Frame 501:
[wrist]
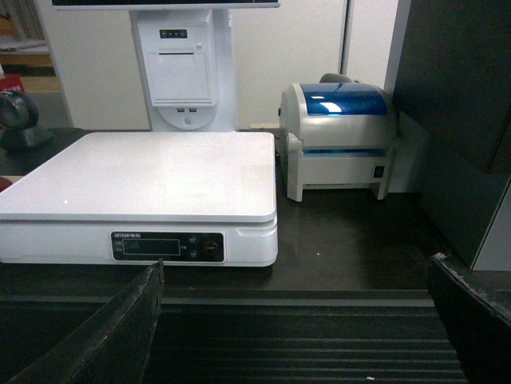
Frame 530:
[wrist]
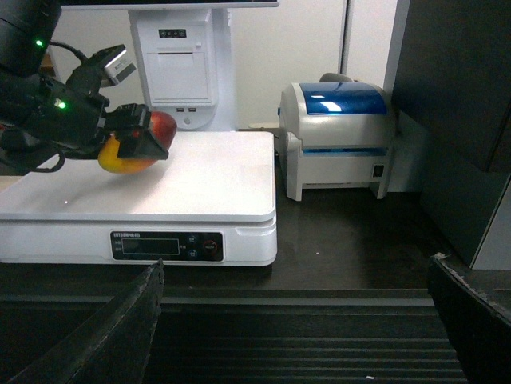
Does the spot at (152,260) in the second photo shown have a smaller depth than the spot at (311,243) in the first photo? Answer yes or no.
Yes.

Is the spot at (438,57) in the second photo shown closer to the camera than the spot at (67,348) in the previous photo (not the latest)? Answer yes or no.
No.

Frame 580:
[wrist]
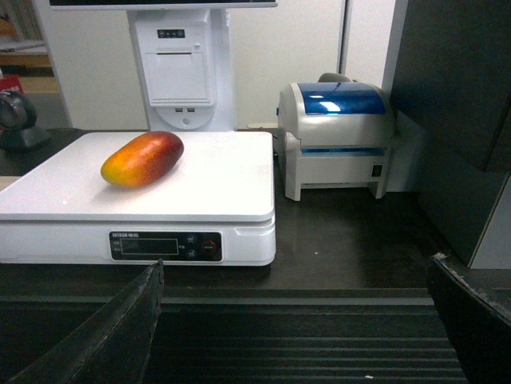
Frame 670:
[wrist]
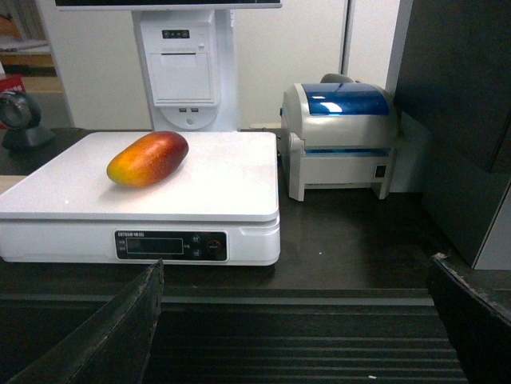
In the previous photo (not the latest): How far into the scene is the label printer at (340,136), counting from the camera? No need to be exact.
50 centimetres.

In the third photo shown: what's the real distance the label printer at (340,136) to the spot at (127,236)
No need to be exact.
33 centimetres.

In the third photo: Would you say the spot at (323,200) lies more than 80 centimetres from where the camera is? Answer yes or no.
No.

